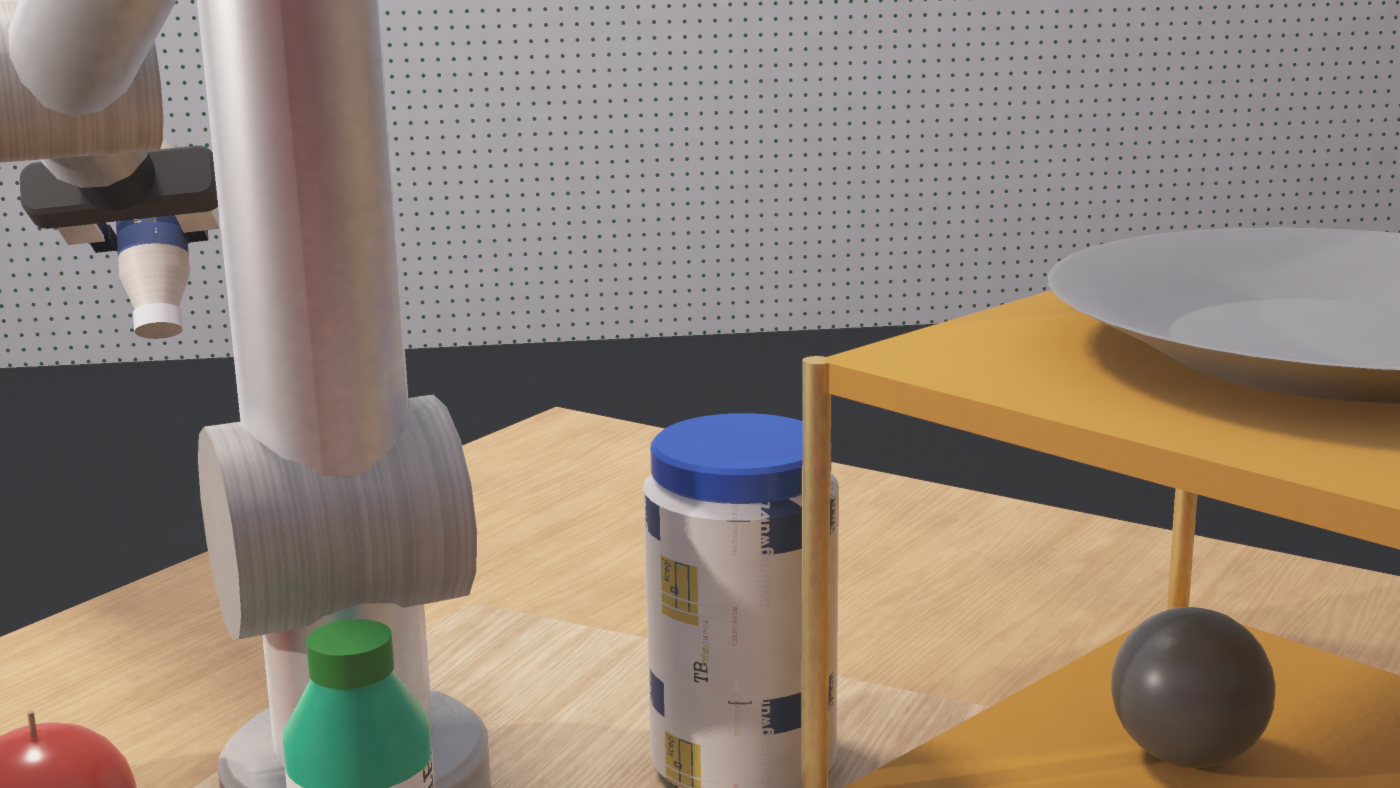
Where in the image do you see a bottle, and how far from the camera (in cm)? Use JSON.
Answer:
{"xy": [356, 715], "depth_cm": 59.9}

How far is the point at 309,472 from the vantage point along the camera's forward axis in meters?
0.640

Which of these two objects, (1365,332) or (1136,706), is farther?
(1136,706)

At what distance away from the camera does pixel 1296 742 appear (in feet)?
2.433

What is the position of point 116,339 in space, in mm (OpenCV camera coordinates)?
(-1356, -127, 3976)

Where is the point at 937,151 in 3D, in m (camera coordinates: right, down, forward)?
(0.567, -0.579, 4.086)

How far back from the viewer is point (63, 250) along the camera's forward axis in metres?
3.902

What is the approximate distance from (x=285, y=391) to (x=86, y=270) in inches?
138.96

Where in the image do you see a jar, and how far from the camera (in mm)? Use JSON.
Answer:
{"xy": [730, 602], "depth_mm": 689}

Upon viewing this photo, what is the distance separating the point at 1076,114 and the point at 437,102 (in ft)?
4.971

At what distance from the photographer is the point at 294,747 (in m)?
0.603

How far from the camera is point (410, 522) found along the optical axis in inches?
25.61

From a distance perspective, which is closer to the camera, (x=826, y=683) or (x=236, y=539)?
(x=236, y=539)

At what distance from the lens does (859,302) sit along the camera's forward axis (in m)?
4.172

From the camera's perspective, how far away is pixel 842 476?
111.0 cm

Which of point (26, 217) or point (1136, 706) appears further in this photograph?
point (26, 217)

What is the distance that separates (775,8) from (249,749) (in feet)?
11.212

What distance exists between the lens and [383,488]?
2.124 feet

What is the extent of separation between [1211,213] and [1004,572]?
3482 millimetres
